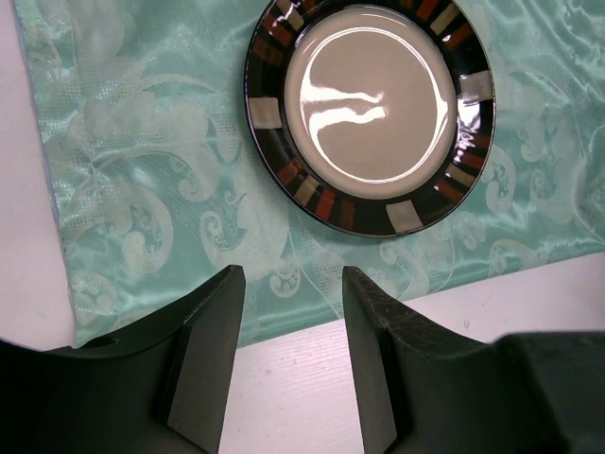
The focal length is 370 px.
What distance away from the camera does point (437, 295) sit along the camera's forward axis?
1.130ft

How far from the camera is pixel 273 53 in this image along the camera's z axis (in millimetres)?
280

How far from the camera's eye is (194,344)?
0.285 ft

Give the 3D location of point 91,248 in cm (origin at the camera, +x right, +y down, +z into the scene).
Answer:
(-15.1, 1.1, 25.9)

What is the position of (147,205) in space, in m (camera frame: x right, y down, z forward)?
(-0.115, -0.019, 0.269)

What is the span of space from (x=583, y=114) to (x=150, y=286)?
452 millimetres

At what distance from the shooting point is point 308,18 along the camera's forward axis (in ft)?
0.946

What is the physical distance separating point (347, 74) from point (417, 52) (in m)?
0.070

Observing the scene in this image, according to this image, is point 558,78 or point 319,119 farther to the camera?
point 558,78

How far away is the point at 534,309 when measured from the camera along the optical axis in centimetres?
37.7

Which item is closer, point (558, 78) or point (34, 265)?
point (34, 265)

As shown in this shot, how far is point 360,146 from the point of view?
0.311 m

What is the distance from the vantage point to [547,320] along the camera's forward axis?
15.07 inches

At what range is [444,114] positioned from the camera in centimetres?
33.0

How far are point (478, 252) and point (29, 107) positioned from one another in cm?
38.1

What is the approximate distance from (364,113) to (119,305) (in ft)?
0.798

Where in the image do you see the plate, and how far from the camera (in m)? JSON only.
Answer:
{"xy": [371, 104], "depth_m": 0.312}

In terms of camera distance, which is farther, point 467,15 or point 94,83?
point 467,15
